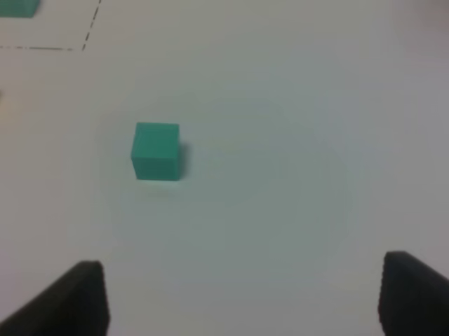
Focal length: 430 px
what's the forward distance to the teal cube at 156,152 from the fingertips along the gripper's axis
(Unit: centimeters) 25.5 cm
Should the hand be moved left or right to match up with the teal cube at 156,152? left
